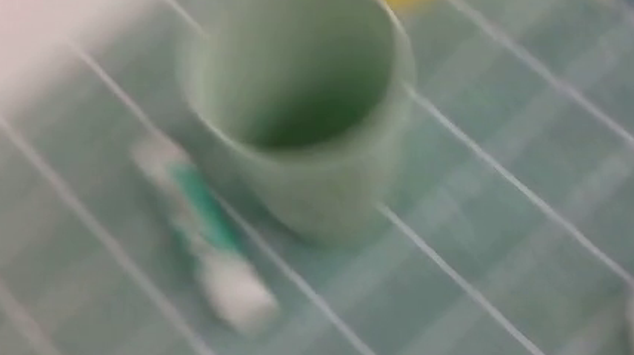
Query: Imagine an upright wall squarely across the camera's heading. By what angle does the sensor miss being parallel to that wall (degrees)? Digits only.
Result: 60
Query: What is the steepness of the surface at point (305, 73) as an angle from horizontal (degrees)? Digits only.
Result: 82
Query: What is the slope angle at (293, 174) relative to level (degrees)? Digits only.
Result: 86
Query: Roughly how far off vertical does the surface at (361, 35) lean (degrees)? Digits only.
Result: 16
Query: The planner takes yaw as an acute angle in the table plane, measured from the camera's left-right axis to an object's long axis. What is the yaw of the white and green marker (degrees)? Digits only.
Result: 61
